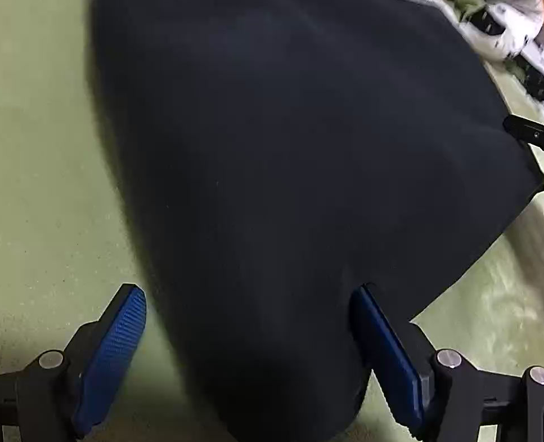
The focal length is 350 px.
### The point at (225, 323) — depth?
10.1 centimetres

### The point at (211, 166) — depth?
11.0 centimetres

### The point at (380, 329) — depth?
9.1 centimetres

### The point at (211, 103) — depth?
11.7 centimetres

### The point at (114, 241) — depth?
12.2 centimetres

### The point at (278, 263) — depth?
10.8 centimetres

